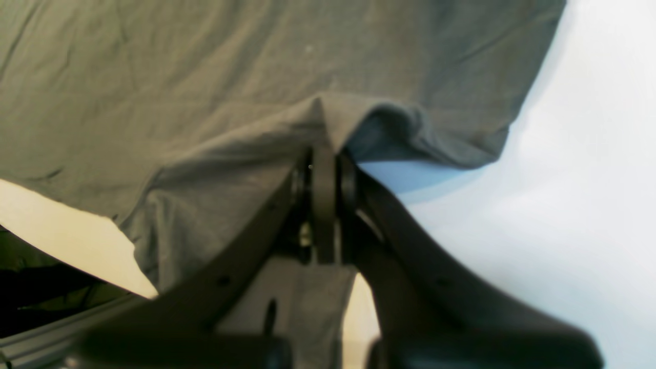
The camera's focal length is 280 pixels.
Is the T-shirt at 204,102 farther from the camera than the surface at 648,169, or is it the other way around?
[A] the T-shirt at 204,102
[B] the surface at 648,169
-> A
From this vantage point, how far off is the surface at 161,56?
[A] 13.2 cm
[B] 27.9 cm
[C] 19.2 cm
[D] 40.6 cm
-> C
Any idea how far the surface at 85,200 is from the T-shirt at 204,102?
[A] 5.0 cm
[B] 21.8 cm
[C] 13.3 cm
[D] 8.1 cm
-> C
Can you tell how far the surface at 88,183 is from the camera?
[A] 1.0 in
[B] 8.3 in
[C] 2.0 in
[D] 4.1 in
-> B
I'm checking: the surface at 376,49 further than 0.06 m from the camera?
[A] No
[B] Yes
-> B
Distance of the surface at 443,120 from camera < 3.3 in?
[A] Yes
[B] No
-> B
